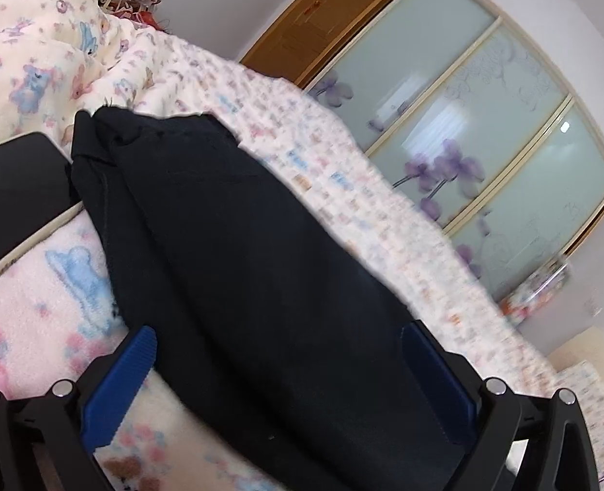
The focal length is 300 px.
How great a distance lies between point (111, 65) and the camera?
24.8 cm

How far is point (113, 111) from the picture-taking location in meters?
0.17

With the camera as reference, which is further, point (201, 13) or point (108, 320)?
point (201, 13)

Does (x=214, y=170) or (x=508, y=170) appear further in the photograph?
(x=508, y=170)

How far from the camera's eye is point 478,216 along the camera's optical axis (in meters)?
2.03

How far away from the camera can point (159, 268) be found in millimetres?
130

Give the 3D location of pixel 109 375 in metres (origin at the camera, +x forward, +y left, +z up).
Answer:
(0.066, 0.053, -0.037)

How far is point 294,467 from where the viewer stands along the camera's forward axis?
0.357 ft

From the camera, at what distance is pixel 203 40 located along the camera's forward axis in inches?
86.97

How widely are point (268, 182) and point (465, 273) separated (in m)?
1.20

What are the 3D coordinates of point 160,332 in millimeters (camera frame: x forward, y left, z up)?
(113, 60, -37)

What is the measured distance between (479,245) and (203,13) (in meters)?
3.00

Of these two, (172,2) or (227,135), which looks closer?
(227,135)

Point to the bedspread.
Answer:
[14, 313]

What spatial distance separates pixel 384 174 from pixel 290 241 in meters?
2.16

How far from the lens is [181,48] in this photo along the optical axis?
0.41 metres

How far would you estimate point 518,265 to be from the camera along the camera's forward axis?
6.542 ft

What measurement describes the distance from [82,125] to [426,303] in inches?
22.08
